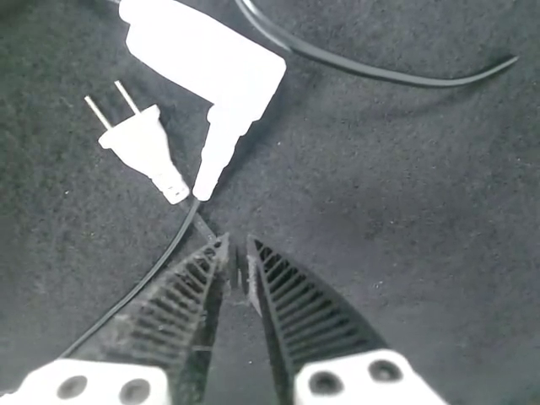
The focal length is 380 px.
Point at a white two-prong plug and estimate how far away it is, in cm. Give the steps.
Location: (140, 139)
Endpoints: (115, 153), (166, 134)
Size in pixels = √((166 − 115)² + (153 − 134)²) = 54 px
Physical size ≈ 2.2 cm
Distance = focal length × physical size / size in pixels = 380 × 2.2 / 54 = 15.5 cm
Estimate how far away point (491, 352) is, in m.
0.206
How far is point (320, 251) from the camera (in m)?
0.179
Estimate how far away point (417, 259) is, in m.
0.183
